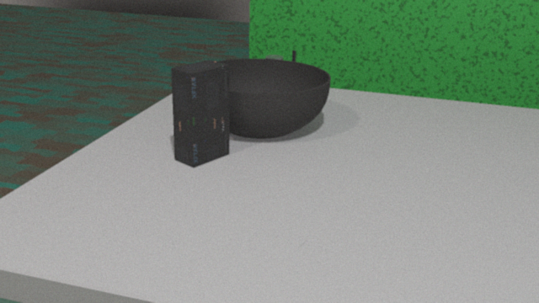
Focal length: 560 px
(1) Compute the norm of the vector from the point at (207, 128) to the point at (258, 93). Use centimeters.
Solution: 20.1
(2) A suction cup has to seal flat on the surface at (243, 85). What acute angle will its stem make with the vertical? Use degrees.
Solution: 63
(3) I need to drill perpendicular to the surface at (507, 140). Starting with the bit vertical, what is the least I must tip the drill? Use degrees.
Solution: 0
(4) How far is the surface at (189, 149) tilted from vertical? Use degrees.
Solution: 0
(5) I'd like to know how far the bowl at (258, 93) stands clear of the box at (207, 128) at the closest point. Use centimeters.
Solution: 0.8
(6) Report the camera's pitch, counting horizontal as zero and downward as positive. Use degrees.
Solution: 22
